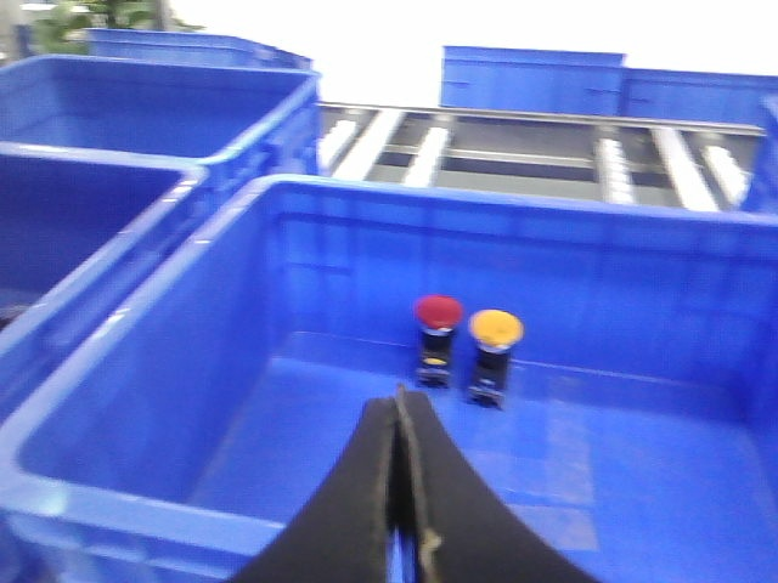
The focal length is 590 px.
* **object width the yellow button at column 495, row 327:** 39 mm
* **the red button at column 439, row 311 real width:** 37 mm
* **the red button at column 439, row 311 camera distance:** 454 mm
